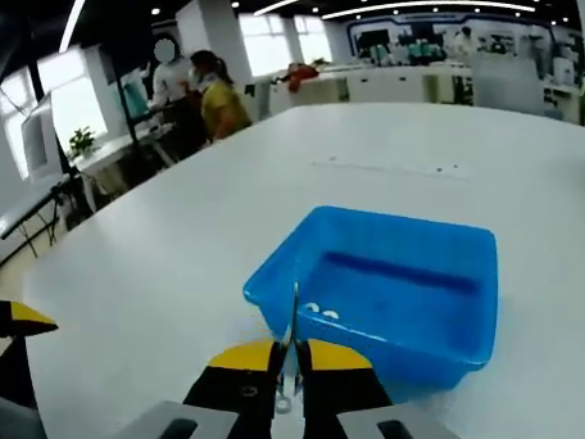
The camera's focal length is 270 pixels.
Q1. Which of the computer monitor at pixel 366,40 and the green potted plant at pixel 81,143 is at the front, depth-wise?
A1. Of the green potted plant at pixel 81,143 and the computer monitor at pixel 366,40, the one nearer the lens is the green potted plant.

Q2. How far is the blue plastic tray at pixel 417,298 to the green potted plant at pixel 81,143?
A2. The blue plastic tray at pixel 417,298 and the green potted plant at pixel 81,143 are 318 centimetres apart.

